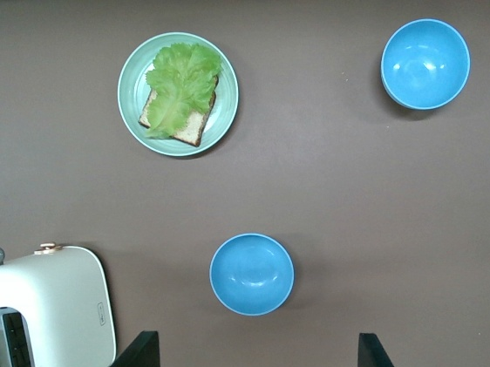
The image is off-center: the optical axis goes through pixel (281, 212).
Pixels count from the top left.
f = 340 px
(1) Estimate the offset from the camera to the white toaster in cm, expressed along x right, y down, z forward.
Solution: [-30.7, 15.5, 45.8]
